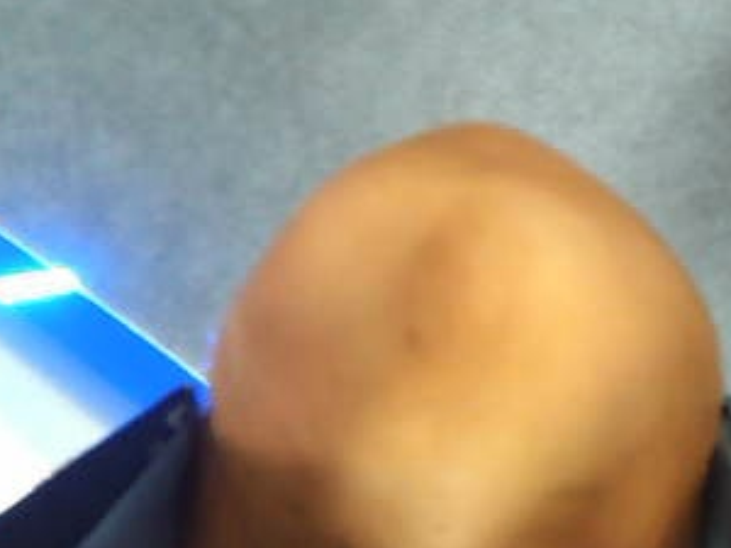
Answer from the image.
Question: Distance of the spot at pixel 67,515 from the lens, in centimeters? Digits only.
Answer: 9.9

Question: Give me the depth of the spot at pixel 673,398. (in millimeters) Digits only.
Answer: 107

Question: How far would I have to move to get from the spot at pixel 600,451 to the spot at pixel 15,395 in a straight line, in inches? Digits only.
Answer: 9.8

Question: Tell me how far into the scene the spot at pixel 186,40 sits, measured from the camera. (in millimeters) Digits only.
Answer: 288

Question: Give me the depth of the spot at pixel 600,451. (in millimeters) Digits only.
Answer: 100

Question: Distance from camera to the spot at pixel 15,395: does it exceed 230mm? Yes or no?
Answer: Yes.

